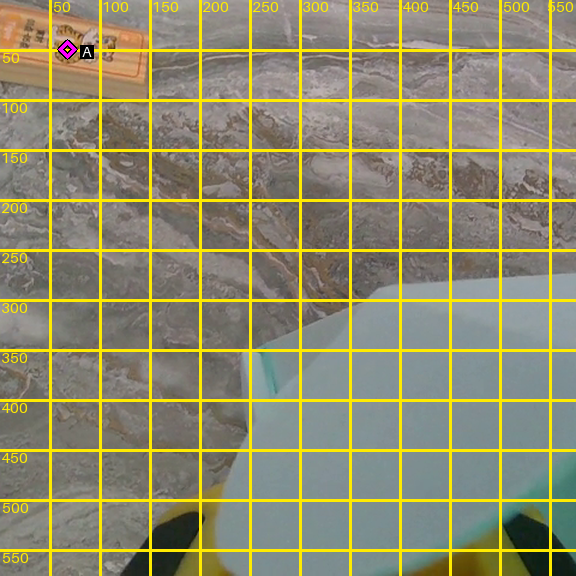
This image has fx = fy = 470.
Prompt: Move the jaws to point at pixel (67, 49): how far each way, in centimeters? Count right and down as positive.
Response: (-11.9, -7.8)

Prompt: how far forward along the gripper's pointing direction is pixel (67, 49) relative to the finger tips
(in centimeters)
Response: 15.0

